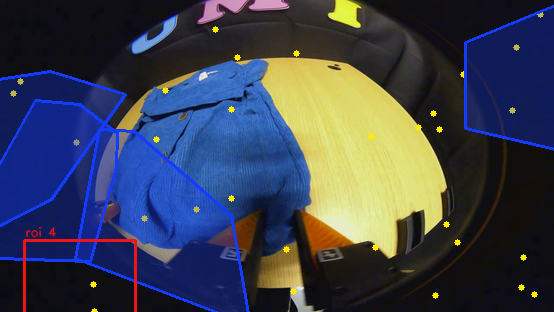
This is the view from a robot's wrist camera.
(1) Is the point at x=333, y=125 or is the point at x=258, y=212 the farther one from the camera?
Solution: Of the point at x=333, y=125 and the point at x=258, y=212, the more distant from the viewpoint is the point at x=333, y=125.
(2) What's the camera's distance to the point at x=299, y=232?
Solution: From where the picture was taken, the point at x=299, y=232 is about 0.100 metres away.
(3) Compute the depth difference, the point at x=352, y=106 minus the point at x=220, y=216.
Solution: Depth-wise, the point at x=352, y=106 exceeds the point at x=220, y=216 by 0.127 metres.
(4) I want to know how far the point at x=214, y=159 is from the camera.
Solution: Along the camera's viewing axis, the point at x=214, y=159 is 0.178 metres out.
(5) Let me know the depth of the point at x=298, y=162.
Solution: The z-distance from the camera to the point at x=298, y=162 is 0.176 metres.
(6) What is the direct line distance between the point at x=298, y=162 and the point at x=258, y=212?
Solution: The Euclidean distance from the point at x=298, y=162 to the point at x=258, y=212 measures 0.086 metres.
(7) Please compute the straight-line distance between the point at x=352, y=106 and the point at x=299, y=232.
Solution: The Euclidean distance from the point at x=352, y=106 to the point at x=299, y=232 measures 0.308 metres.
